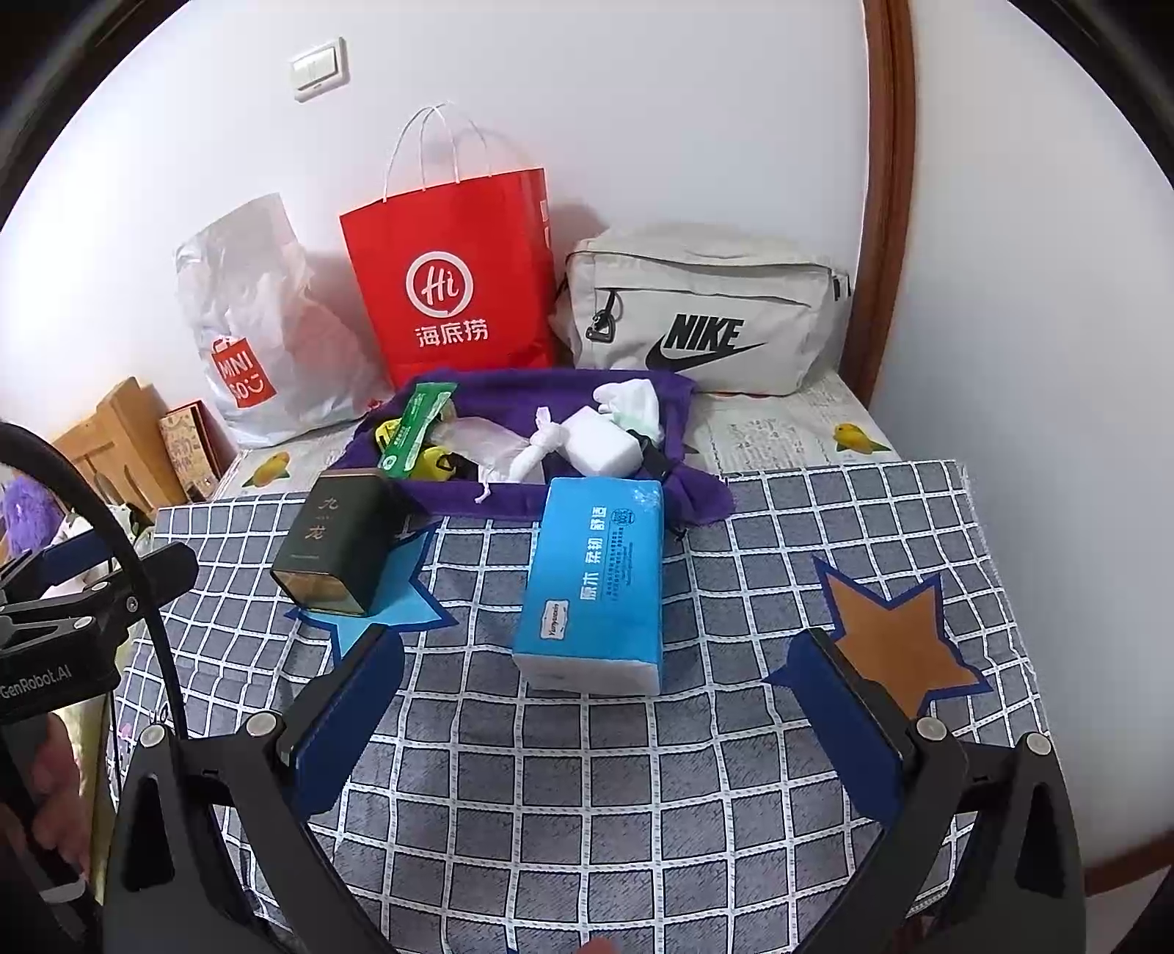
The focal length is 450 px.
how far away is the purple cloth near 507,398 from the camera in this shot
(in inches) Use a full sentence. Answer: Looking through the camera, the purple cloth near 507,398 is about 21.3 in away.
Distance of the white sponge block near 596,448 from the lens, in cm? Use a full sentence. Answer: The white sponge block near 596,448 sits 40.7 cm from the camera.
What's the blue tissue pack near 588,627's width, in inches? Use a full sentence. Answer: The width across the blue tissue pack near 588,627 works out to 3.4 in.
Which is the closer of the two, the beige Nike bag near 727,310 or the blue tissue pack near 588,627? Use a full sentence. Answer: Comparing the beige Nike bag near 727,310 with the blue tissue pack near 588,627, the nearer to the camera is the blue tissue pack.
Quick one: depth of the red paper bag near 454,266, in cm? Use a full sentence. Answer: The z-distance from the camera to the red paper bag near 454,266 is 45.0 cm.
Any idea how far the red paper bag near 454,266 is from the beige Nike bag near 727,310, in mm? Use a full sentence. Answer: The vector from the red paper bag near 454,266 to the beige Nike bag near 727,310 has a length of 320 mm.
